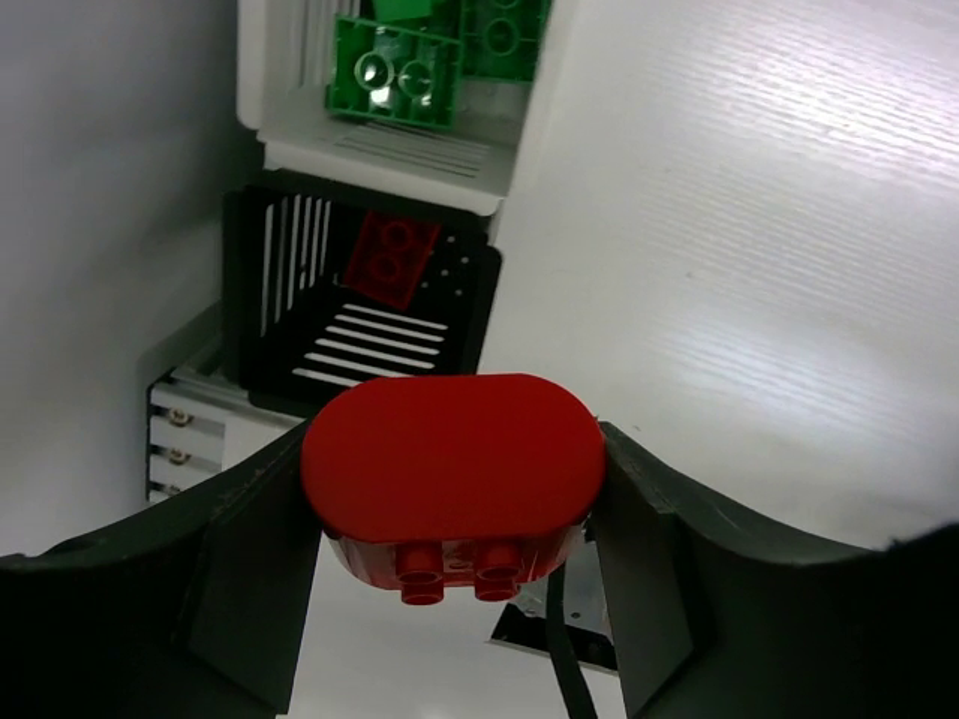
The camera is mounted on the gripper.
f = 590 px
Is `depth(the flat red brick near (x=393, y=255)) - depth(the red oval brick near (x=450, y=457))` positive or negative?
Positive.

If paint floods the photo upward from the bottom, does the flat red brick near (x=393, y=255) stay clear of it longer than the red oval brick near (x=450, y=457)?
Yes.

